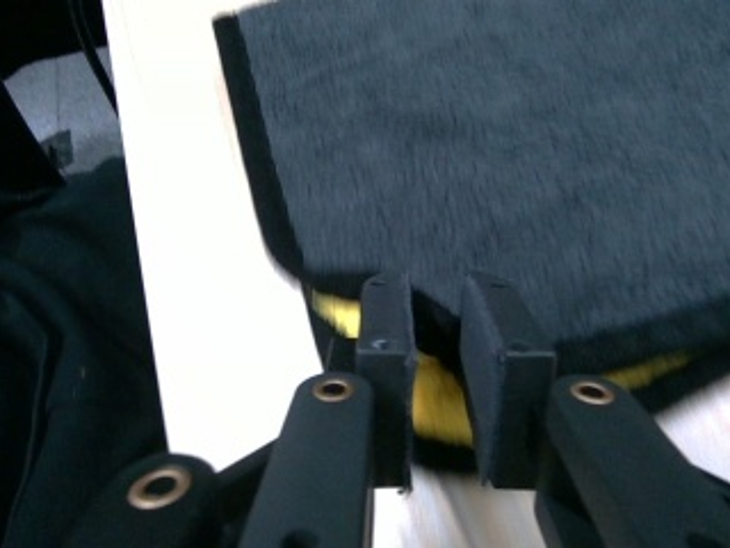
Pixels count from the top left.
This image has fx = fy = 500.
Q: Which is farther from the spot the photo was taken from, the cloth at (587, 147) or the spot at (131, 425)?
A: the spot at (131, 425)
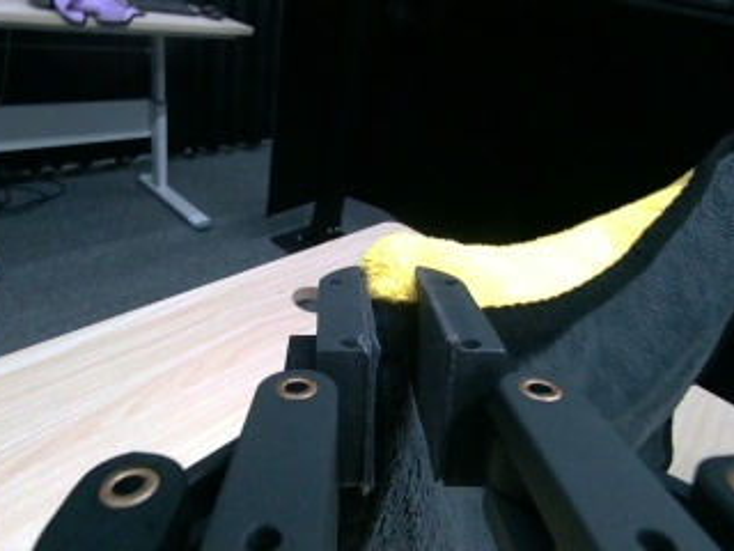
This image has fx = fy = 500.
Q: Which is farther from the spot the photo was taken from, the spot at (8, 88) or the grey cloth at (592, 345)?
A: the spot at (8, 88)
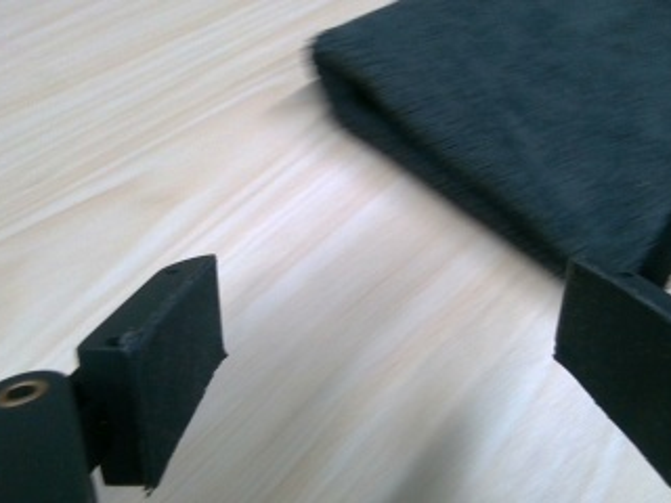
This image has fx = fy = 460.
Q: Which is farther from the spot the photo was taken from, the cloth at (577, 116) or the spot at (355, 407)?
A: the cloth at (577, 116)
